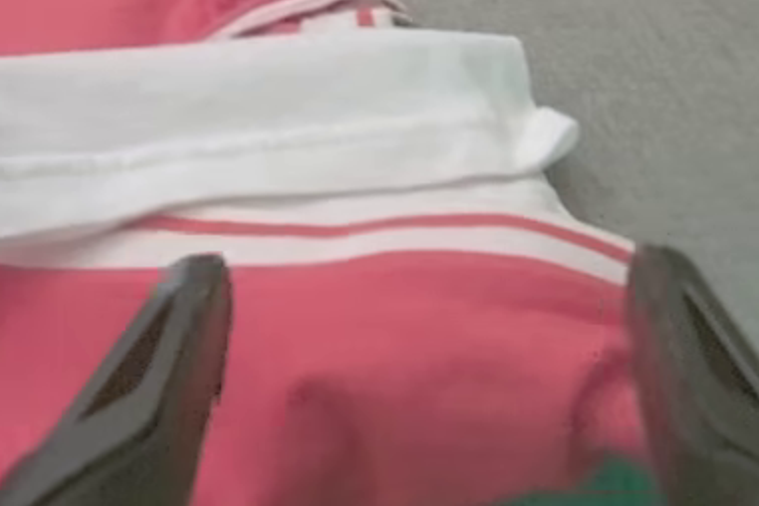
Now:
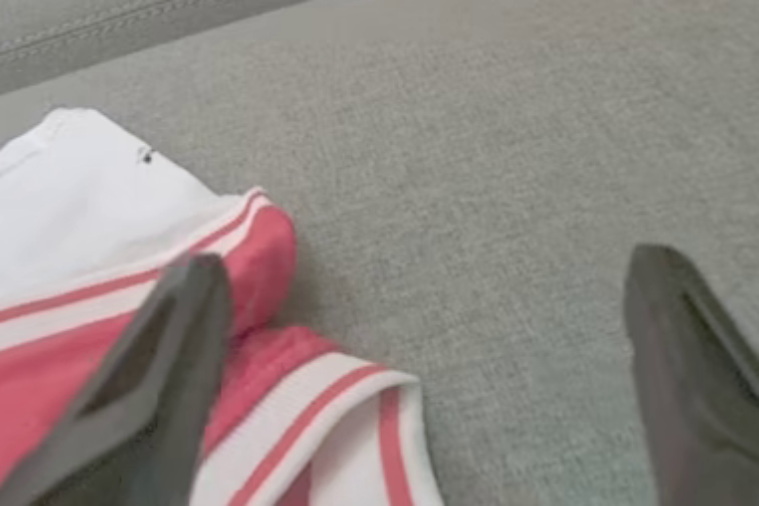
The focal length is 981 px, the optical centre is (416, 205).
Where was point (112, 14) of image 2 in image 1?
out of view
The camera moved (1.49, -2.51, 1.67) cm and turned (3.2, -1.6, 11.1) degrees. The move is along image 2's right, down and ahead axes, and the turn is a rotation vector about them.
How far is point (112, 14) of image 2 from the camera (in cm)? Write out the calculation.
In image 1: out of view, so can't triangulate
Estimated depth ~ 51.9 cm
